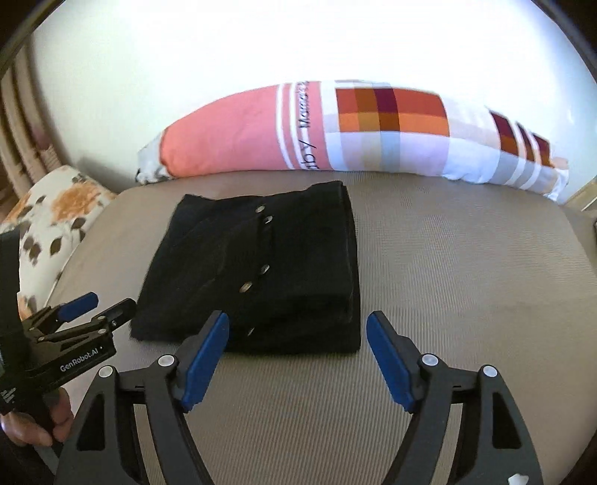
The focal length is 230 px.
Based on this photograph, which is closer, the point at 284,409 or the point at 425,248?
the point at 284,409

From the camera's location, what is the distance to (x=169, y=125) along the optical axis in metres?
0.45

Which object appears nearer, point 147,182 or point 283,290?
point 283,290

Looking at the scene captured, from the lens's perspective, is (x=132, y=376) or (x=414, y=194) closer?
(x=132, y=376)

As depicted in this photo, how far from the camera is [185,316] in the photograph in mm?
210

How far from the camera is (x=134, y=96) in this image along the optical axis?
0.38 metres

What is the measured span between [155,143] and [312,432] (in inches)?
24.73

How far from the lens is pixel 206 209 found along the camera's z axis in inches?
12.10

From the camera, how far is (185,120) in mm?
402

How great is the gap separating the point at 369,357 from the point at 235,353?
12.8cm

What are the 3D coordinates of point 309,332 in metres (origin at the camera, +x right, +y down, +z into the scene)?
(0.011, 0.070, 0.196)

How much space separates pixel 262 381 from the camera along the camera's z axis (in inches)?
7.37

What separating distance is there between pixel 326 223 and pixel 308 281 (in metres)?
0.07

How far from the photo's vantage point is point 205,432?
0.15m

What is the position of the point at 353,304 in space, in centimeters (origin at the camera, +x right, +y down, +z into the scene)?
(5.4, 4.9, 21.0)

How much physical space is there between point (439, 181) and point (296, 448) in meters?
0.44

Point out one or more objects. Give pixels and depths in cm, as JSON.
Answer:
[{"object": "pants", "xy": [305, 261], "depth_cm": 21.9}]

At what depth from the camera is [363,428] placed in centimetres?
14.6
